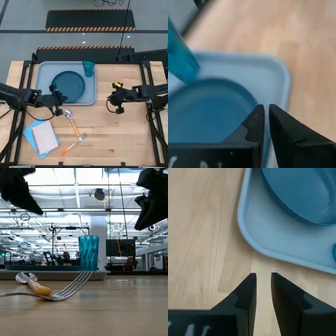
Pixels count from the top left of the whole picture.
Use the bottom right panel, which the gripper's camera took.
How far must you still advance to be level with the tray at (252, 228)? 0.166 metres forward.
